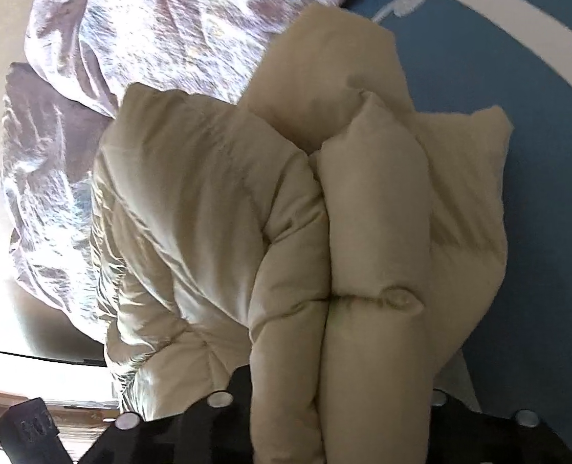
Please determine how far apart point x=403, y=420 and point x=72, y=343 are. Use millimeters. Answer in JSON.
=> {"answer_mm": 1463}
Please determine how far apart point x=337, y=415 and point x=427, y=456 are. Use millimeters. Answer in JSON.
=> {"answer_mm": 25}
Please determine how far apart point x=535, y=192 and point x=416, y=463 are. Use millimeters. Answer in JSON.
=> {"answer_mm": 107}
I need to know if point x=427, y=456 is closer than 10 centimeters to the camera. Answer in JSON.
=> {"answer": true}
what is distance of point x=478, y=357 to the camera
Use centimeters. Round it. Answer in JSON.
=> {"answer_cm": 10}
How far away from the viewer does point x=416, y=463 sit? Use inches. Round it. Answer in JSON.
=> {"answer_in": 2}
